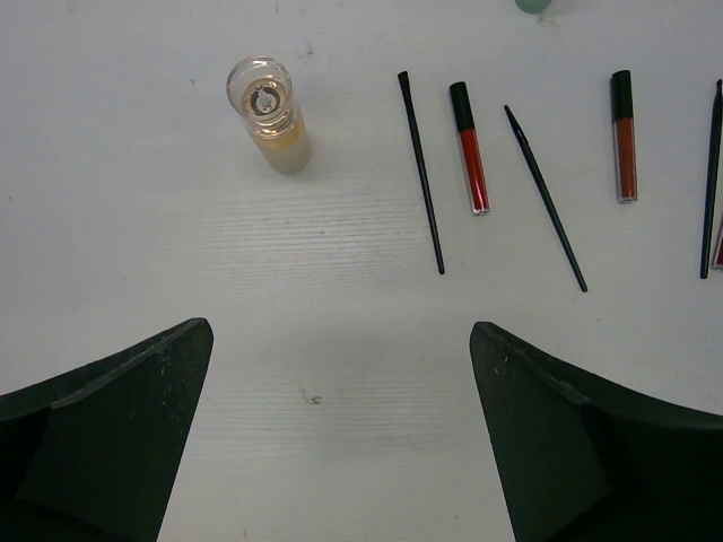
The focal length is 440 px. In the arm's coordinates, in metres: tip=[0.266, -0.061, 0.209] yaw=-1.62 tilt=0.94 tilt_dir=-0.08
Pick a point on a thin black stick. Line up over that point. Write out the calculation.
Thin black stick: pixel (402, 76)
Spot straight below the gripper: (338, 314)
Offset right in the picture ≈ 0.049 m
Offset up in the picture ≈ 0.189 m
Picture right, in the arm's axes = (cos(yaw), sin(yaw)) = (cos(-1.62), sin(-1.62)) = (-0.049, -0.999)
Picture up, in the arm's axes = (-sin(yaw), cos(yaw)) = (0.999, -0.049)
Move = offset right × picture right + offset up × picture up = 0.049 × (-0.049, -0.999) + 0.189 × (0.999, -0.049) = (0.186, -0.058) m
Target = tip + move = (0.266, -0.061) + (0.186, -0.058) = (0.452, -0.119) m
Distance to move = √(0.186² + (-0.058)²) = 0.195 m
Already lined up (within 0.02 m)? 0.195 ≥ 0.02, so no
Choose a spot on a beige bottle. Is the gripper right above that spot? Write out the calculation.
Beige bottle: pixel (260, 89)
Spot straight below the gripper: (338, 314)
Offset right in the picture ≈ -0.043 m
Offset up in the picture ≈ 0.123 m
Picture right, in the arm's axes = (cos(yaw), sin(yaw)) = (cos(-1.62), sin(-1.62)) = (-0.049, -0.999)
Picture up, in the arm's axes = (-sin(yaw), cos(yaw)) = (0.999, -0.049)
Move = offset right × picture right + offset up × picture up = -0.043 × (-0.049, -0.999) + 0.123 × (0.999, -0.049) = (0.125, 0.037) m
Target = tip + move = (0.266, -0.061) + (0.125, 0.037) = (0.391, -0.024) m
Distance to move = √(0.125² + 0.037²) = 0.130 m
Lined up (within 0.02 m)? 0.130 ≥ 0.02, so no
